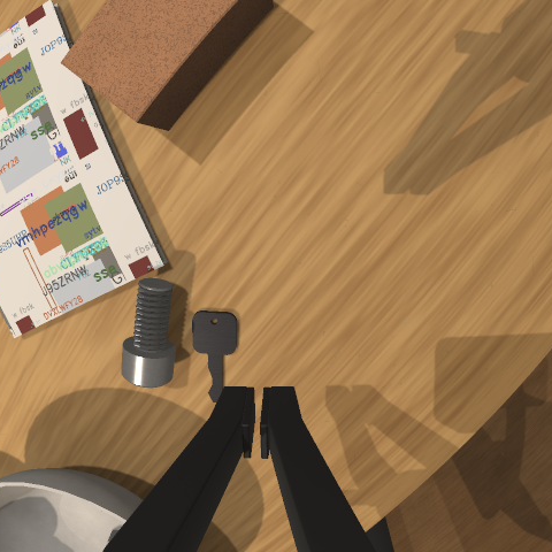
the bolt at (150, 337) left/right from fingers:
left: 6.6 cm
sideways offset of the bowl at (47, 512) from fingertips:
left: 18.5 cm
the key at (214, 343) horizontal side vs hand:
left
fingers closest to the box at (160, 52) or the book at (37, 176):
the box
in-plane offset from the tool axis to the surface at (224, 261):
left: 2.6 cm, then up: 2.4 cm
